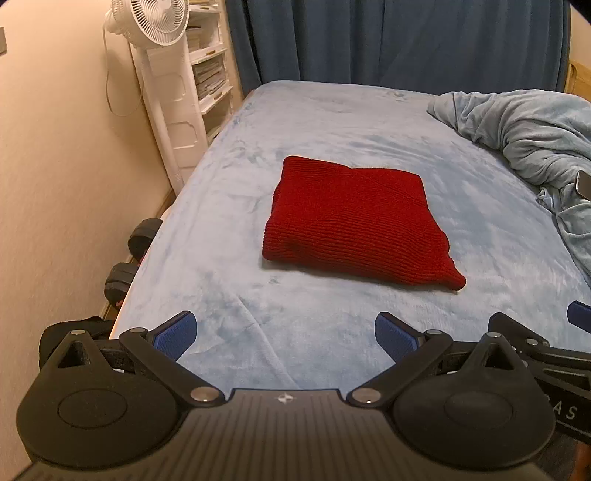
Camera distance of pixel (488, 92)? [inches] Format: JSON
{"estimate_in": 42.0}
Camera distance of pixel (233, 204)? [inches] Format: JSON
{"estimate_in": 22.1}
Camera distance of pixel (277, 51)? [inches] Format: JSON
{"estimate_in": 45.7}
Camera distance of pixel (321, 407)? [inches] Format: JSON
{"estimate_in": 2.2}
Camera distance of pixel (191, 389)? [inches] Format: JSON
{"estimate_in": 2.4}
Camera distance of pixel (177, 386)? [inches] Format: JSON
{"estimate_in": 2.4}
